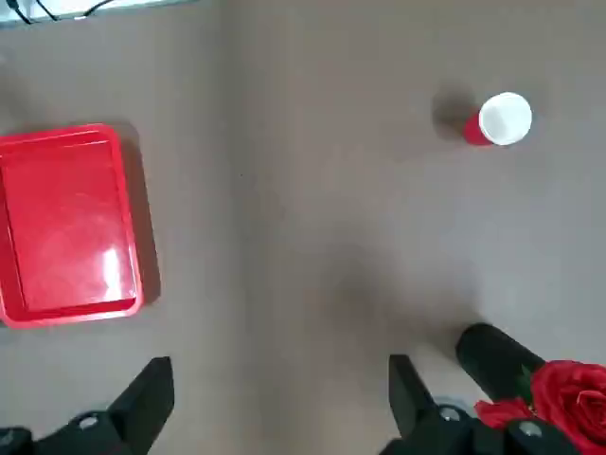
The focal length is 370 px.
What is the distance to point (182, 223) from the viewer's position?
0.64 metres

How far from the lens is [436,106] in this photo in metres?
0.62

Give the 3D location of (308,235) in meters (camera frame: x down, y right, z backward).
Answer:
(0.011, 0.007, -0.638)

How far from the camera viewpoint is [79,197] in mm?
644

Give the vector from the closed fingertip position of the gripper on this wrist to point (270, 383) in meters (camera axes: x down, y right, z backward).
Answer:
(0.224, -0.053, -0.504)

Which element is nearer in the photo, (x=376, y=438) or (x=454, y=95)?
(x=454, y=95)

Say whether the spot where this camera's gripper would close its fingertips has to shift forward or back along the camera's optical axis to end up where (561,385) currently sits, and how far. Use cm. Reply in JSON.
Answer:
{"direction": "forward", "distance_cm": 18.4}

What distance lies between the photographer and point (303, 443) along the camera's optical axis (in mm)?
666

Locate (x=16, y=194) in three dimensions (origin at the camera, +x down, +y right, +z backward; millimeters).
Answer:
(-61, -510, -645)

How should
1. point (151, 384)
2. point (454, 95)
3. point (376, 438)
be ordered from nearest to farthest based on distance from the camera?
point (151, 384)
point (454, 95)
point (376, 438)

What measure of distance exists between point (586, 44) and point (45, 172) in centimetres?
94.5

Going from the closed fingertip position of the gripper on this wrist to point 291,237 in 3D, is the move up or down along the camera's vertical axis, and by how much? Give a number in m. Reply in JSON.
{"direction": "up", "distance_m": 0.040}

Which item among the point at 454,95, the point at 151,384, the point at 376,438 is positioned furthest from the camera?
the point at 376,438

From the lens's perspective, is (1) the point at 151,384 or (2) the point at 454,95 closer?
(1) the point at 151,384

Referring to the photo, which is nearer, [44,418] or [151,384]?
[151,384]

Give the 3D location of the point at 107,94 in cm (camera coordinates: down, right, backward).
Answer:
(-23.4, -34.2, -63.2)

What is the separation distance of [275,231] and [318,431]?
14.69 inches

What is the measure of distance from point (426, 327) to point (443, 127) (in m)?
0.35

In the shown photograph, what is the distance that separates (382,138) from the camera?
24.55 inches

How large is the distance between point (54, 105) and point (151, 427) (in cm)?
70.3

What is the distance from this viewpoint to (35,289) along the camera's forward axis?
2.155 ft

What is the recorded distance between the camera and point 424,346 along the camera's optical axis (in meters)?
0.65

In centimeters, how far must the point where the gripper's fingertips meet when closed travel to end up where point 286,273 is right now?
49.0

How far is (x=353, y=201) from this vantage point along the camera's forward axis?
632 mm

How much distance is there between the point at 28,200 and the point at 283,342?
51.8 centimetres

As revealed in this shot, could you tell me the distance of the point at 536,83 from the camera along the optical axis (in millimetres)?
610

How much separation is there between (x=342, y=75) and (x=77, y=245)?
0.55 m
